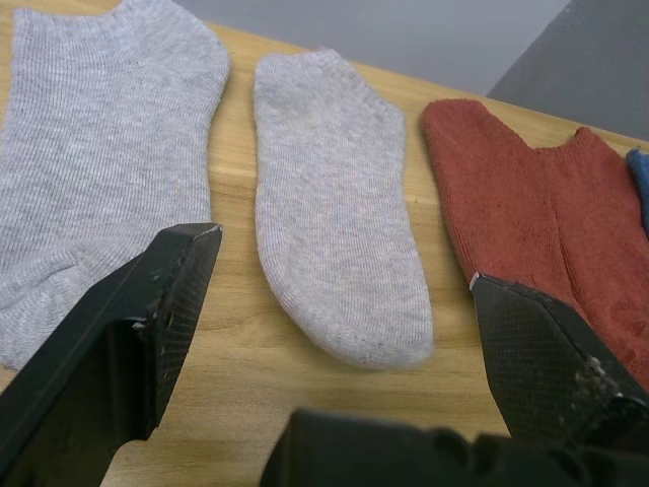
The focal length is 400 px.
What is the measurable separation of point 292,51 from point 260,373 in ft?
0.651

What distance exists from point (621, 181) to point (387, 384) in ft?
0.768

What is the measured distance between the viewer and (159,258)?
73 millimetres

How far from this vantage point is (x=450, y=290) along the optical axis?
0.654 feet

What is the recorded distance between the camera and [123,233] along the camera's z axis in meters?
0.149

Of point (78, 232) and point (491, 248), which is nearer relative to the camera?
point (78, 232)

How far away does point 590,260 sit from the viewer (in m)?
0.227

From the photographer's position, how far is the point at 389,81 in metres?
0.276

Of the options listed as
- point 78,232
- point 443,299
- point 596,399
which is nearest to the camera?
point 596,399

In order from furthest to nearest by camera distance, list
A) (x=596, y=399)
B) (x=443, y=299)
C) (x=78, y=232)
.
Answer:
(x=443, y=299) → (x=78, y=232) → (x=596, y=399)

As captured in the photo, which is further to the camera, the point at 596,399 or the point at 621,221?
the point at 621,221

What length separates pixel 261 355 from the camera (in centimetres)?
16.1

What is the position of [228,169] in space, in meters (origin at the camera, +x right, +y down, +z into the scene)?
(-0.047, -0.038, 0.201)

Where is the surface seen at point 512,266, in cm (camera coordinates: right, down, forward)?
(9.9, 1.0, 20.7)

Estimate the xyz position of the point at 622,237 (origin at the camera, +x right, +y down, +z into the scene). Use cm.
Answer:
(18.5, -0.5, 24.3)

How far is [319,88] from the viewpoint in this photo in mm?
227

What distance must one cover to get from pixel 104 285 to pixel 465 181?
0.215 meters

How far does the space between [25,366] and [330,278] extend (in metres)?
0.127

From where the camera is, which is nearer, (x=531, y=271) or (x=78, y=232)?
(x=78, y=232)

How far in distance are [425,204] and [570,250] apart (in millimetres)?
89

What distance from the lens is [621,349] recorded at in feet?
0.668

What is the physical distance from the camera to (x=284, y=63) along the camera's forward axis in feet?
0.730

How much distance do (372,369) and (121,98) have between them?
162mm
